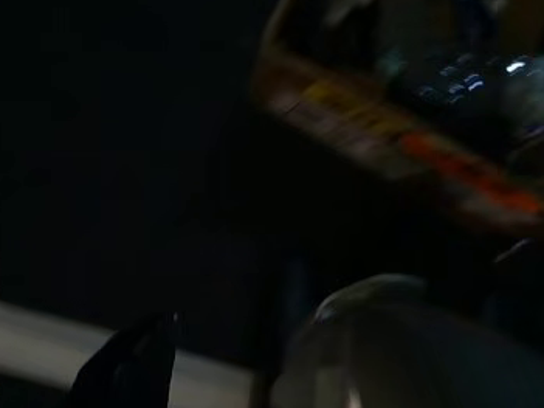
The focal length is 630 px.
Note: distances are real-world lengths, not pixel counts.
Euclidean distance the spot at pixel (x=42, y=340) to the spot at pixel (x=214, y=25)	348 millimetres
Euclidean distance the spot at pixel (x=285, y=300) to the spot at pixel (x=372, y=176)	151 millimetres
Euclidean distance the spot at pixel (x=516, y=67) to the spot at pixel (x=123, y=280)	411 millimetres
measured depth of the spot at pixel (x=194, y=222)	627 millimetres
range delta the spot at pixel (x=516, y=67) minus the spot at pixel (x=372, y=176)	-116 millimetres
